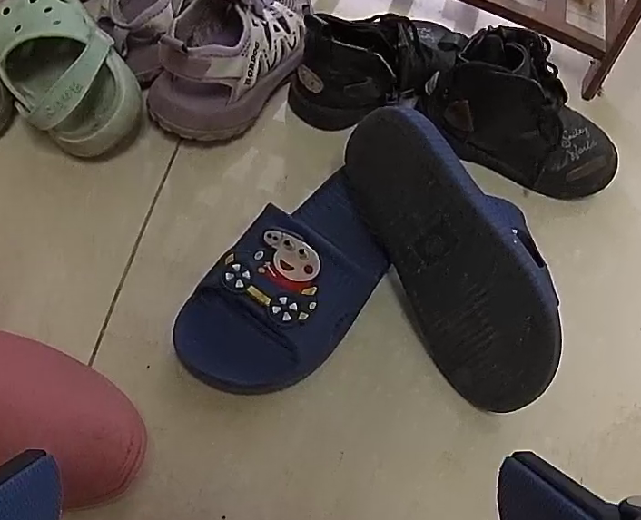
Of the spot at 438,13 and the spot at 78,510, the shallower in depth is the spot at 78,510.
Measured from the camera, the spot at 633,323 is 45.5 cm away.
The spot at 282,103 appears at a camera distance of 50.5 cm.
